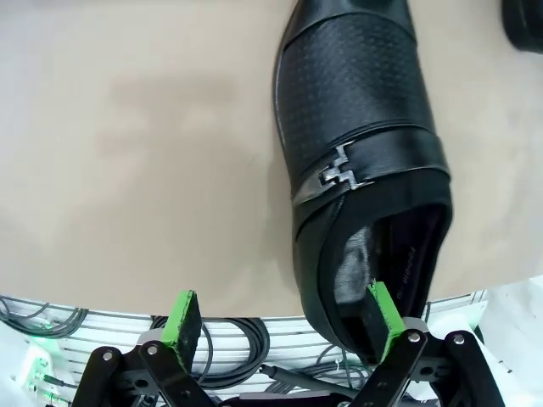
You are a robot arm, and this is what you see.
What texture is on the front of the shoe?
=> It has a small, repeated embossed pattern.
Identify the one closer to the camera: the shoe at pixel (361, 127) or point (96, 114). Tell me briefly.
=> Looks like the shoe at pixel (361, 127).
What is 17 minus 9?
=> 17 minus 9 is 8.
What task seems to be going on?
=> The gripper seems to be grasping or handling a shoe by its heel end.
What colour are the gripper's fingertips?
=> They are bright green and black.
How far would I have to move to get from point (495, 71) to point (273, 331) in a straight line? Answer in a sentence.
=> It comes to 441 mm.
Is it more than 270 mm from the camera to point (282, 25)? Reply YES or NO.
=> NO
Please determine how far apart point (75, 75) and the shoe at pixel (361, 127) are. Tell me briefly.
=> Approximately 181 mm.
